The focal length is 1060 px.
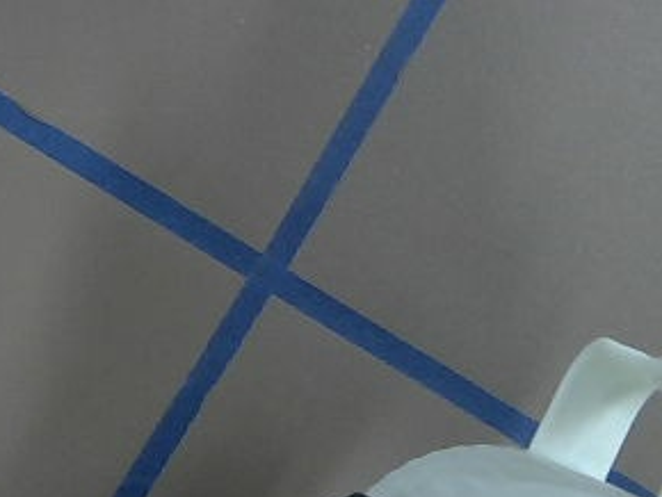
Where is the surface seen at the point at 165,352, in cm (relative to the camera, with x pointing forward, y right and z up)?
(35.8, -5.6, -3.5)

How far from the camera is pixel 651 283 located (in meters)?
0.368

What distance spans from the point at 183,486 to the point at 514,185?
153 millimetres

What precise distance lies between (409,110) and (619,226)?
0.270ft

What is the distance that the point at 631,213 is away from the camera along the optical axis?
1.207 feet

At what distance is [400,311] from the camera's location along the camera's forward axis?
0.363 meters

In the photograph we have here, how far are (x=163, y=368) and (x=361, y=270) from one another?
0.247 ft

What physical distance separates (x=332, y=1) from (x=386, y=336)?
115mm

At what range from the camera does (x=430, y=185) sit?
36.4 cm

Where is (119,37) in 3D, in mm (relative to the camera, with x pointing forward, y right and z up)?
(358, -71, 71)

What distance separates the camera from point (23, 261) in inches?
13.99

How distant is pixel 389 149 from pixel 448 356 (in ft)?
0.242

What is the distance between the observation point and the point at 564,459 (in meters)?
0.254

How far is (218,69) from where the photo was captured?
36.0 centimetres

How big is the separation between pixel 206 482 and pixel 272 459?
2.4 centimetres

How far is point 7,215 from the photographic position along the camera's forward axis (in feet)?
1.166

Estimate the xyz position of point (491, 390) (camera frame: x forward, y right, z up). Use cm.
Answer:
(36.5, 5.5, -4.9)

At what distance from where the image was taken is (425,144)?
36.4 cm
